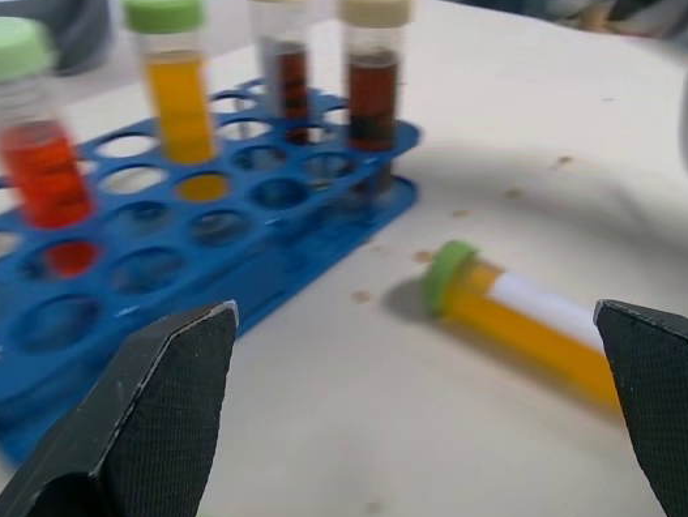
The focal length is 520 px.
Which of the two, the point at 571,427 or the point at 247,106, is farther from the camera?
the point at 247,106

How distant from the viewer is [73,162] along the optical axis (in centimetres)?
21.8

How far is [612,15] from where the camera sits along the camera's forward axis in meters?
0.213

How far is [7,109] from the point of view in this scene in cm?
19.0

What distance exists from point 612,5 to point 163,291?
0.213 metres

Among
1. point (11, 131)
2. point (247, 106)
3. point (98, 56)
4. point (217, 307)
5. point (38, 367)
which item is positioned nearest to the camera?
point (217, 307)

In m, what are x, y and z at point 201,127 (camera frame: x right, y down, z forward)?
(-0.070, -0.064, 0.258)

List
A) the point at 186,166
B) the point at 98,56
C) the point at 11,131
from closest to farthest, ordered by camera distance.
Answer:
the point at 11,131 → the point at 186,166 → the point at 98,56

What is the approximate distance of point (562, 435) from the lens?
18.5 cm

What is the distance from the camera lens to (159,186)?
246mm

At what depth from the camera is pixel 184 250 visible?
208mm

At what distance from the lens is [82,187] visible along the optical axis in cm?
22.4

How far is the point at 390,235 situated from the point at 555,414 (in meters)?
0.133

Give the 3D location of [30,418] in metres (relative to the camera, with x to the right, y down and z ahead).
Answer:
(-0.115, 0.059, 0.190)

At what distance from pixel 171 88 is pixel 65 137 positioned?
0.053m

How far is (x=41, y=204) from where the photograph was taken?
0.216 meters

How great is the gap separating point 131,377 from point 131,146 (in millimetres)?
278

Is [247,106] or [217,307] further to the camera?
[247,106]

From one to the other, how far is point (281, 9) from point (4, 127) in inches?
5.58

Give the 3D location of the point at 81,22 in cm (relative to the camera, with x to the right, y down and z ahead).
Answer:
(-23.2, -20.9, 46.9)

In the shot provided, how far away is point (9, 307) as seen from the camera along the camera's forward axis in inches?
7.16

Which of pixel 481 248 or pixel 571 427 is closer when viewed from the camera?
pixel 571 427

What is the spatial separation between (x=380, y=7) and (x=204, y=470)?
219 mm
